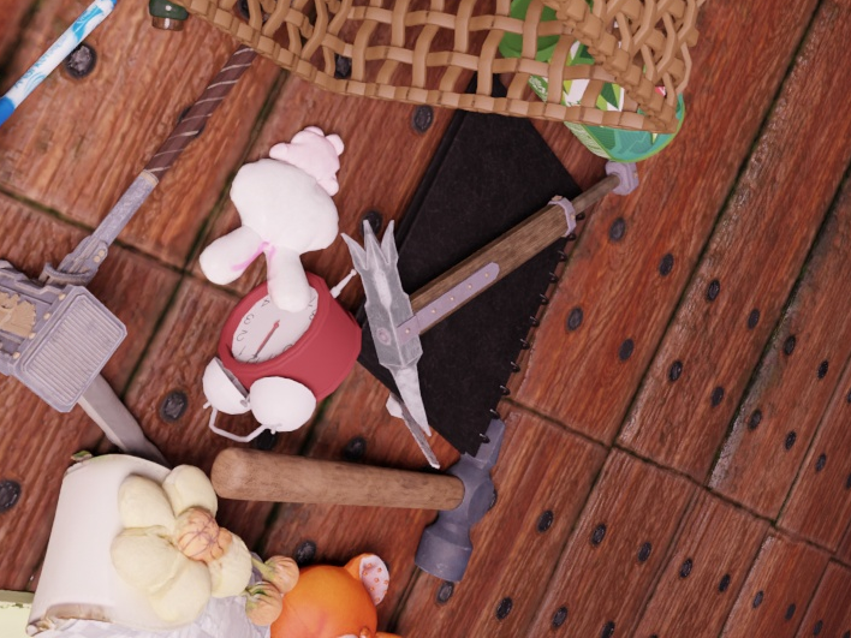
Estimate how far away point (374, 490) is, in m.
0.739
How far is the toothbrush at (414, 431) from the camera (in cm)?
73.1
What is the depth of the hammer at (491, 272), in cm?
78.5
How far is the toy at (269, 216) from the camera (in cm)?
69.5
